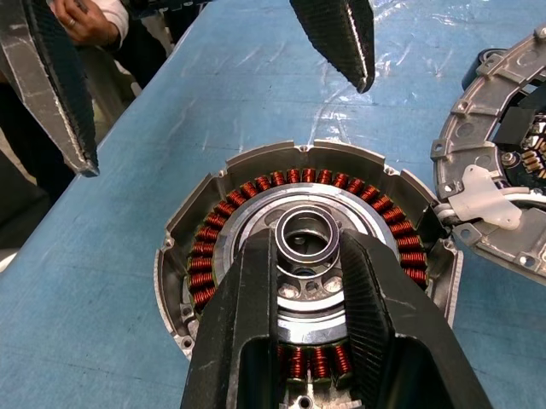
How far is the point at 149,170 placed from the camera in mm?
191

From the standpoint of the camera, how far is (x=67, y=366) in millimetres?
124

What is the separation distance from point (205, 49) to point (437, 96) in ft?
0.634

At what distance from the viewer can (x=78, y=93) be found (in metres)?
0.083

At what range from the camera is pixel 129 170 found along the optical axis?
192 millimetres

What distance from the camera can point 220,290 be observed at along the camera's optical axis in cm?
7.2

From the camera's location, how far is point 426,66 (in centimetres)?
23.3

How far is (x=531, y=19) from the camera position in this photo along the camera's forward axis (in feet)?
0.886

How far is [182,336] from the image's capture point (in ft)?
0.308

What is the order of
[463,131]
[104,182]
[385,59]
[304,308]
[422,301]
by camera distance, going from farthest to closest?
[385,59]
[104,182]
[463,131]
[304,308]
[422,301]

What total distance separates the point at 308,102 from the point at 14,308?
192mm

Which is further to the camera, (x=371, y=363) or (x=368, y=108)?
(x=368, y=108)

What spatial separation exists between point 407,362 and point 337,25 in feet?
0.285

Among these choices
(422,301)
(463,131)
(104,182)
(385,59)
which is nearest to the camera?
(422,301)

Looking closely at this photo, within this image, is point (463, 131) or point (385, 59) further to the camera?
point (385, 59)

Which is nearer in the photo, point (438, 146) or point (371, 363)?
point (371, 363)

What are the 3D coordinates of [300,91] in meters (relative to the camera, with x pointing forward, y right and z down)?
(0.232, 0.022, -0.079)

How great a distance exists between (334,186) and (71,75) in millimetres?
89

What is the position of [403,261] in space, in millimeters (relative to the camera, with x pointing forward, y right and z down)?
(107, 43, 18)

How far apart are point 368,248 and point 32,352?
0.438ft

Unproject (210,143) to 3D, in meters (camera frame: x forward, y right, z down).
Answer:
(0.204, -0.036, -0.038)

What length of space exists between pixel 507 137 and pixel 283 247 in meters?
0.078

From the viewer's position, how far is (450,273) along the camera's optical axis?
0.099m
